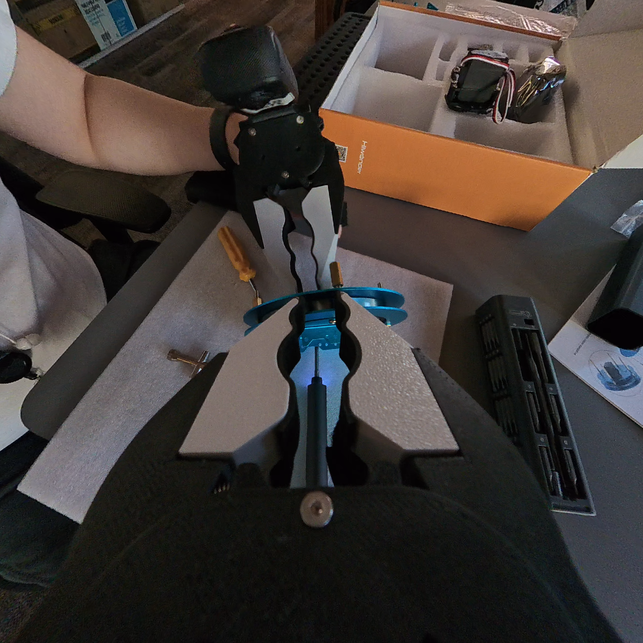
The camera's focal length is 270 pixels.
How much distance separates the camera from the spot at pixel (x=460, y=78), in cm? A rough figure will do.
Looks like 31 centimetres.
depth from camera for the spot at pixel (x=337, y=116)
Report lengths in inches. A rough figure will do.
It's 11 inches away.
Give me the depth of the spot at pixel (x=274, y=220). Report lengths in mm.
The spot at pixel (x=274, y=220) sits about 234 millimetres away.
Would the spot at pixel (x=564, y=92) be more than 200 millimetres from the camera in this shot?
Yes.
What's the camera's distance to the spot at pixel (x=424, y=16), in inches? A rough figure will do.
Approximately 17 inches.
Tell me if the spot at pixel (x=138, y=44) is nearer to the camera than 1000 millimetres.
No.
